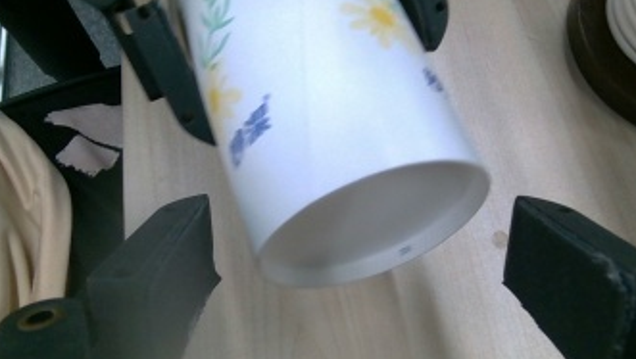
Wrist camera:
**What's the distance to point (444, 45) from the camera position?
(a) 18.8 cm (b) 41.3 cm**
(a)

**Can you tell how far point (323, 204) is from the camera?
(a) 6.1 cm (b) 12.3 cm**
(a)

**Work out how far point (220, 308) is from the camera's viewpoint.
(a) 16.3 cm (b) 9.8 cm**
(a)

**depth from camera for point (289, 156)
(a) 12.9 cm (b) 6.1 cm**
(b)

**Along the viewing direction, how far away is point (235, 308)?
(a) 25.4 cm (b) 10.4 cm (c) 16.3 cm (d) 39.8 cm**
(c)

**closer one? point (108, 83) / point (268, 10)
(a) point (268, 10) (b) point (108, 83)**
(a)

